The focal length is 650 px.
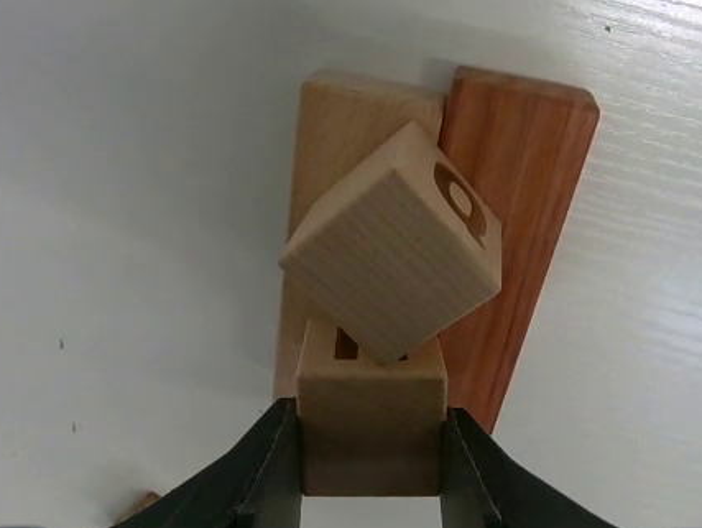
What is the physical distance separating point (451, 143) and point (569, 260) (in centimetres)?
4.5

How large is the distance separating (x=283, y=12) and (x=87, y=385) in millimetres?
131

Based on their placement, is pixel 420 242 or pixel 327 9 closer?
pixel 420 242

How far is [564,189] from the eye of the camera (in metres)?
0.13

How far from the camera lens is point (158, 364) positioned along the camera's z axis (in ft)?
0.64

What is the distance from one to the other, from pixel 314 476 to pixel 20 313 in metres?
0.12

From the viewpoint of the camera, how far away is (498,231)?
13.4cm

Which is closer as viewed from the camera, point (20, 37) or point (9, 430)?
point (20, 37)

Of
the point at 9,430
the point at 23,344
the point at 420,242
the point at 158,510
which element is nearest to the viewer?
the point at 158,510

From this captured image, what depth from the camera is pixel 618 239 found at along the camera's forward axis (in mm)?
150

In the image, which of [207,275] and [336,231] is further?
[207,275]

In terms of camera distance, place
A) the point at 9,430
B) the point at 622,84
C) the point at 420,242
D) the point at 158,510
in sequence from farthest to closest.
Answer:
the point at 9,430, the point at 622,84, the point at 420,242, the point at 158,510

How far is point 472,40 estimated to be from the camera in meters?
0.14

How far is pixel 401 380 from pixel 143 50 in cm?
9.5

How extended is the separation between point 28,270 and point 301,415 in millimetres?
106

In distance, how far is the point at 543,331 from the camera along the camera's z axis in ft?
0.54

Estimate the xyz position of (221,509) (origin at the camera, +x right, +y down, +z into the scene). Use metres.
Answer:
(-0.017, 0.032, 0.082)

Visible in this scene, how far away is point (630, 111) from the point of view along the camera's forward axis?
5.38 inches

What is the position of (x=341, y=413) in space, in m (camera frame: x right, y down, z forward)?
(-0.002, 0.030, 0.126)

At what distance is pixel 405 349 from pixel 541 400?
71mm

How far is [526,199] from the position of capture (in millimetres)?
136

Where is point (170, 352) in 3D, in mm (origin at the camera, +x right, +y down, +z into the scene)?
(-53, 26, 192)

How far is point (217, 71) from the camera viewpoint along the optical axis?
151mm
